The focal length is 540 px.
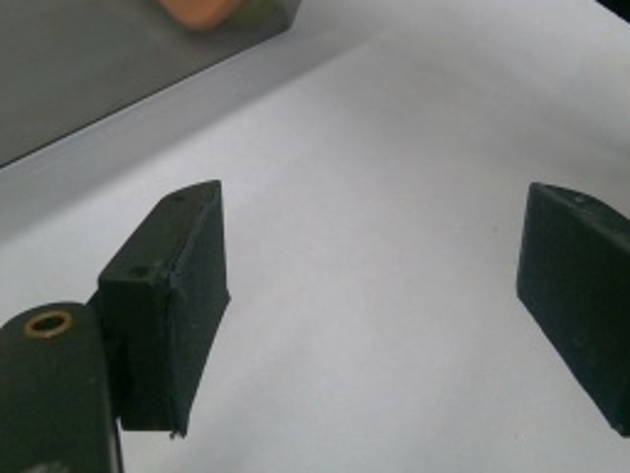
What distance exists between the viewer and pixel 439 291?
22.2 cm

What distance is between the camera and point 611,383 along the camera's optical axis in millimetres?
80

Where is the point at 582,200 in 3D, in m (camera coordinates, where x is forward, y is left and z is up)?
(0.093, -0.047, 0.006)

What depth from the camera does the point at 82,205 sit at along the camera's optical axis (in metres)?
0.187

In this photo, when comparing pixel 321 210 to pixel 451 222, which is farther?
pixel 451 222

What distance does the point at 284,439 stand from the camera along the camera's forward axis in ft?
0.547

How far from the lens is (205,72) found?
0.246 metres

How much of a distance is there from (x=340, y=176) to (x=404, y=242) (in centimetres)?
4.1

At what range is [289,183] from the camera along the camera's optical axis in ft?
0.743

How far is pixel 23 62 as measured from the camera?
20.8 centimetres

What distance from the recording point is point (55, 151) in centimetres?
19.5

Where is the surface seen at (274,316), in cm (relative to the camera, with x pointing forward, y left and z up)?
(18.9, 1.4, -2.8)

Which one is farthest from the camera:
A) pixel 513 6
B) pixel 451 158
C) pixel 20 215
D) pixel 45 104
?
pixel 513 6

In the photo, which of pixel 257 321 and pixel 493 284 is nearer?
pixel 257 321

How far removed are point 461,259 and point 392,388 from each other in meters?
0.074

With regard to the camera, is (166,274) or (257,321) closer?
(166,274)

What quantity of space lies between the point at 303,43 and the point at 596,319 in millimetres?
240

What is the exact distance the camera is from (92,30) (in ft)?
0.757

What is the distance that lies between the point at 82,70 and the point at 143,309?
17.8 centimetres

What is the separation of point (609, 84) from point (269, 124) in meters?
0.288

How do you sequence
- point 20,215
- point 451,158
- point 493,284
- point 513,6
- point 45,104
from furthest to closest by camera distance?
point 513,6 → point 451,158 → point 493,284 → point 45,104 → point 20,215

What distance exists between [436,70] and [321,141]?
0.115m

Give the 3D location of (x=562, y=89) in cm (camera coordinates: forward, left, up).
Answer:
(35.9, -17.0, 10.0)
